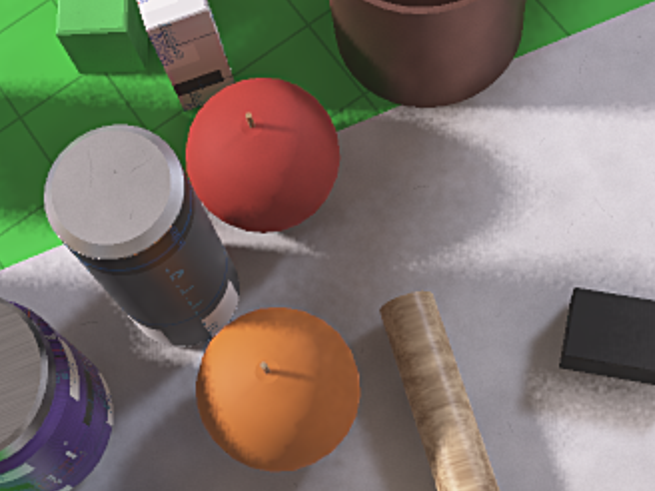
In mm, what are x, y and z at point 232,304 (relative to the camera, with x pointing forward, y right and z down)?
(562, -43, 27)

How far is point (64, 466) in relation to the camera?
51.9 cm

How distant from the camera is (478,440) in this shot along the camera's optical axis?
524 mm

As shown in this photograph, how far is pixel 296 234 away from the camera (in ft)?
1.917

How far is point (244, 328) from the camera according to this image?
510 mm

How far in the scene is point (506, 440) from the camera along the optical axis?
54.3 centimetres

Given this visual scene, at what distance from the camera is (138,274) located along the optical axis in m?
0.467

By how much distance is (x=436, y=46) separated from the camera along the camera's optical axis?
543 millimetres

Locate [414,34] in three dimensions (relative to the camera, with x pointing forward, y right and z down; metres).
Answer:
(0.534, 0.037, -0.089)

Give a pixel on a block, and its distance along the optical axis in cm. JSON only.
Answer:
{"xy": [100, 18], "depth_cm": 58.4}

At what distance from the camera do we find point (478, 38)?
54.8 cm
